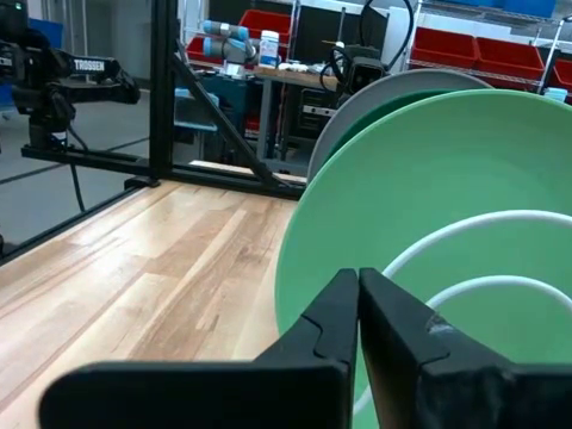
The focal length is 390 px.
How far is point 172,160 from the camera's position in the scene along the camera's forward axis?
784 mm

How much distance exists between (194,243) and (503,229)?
0.42 meters

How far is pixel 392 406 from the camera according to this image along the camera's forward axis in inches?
2.77

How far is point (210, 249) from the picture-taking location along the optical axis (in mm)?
531

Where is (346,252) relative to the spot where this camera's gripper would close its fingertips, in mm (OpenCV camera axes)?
(16, 4, 119)

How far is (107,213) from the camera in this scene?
1.969ft

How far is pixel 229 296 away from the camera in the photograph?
43.3 centimetres

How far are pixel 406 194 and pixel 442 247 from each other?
0.04 metres

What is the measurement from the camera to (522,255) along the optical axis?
19.9 cm

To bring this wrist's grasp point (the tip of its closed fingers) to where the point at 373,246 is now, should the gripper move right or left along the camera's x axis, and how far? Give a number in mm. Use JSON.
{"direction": "right", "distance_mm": 33}

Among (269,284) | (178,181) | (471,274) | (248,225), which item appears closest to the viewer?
(471,274)

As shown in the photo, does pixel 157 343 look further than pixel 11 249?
No

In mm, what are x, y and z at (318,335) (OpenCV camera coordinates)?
(6, 21, 66)

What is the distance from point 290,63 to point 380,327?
2.67 metres

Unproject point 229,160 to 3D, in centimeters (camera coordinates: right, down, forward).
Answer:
(-38.8, -37.6, 270.9)

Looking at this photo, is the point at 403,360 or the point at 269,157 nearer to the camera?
the point at 403,360

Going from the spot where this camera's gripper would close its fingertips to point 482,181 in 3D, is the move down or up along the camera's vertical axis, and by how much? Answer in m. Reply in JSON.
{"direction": "up", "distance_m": 0.038}

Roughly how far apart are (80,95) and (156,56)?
18.8 cm

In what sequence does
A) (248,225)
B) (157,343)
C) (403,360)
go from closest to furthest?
(403,360)
(157,343)
(248,225)

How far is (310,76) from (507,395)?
2.42 metres

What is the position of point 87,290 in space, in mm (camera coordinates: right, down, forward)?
(-207, 79, 416)

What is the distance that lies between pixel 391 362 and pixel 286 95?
312.3 centimetres

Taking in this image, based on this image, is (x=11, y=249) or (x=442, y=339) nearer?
(x=442, y=339)

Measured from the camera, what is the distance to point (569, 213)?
0.22 metres

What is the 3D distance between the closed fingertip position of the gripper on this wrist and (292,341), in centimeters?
4.8

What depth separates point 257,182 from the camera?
0.78 m

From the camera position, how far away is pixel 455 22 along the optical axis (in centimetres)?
320.2
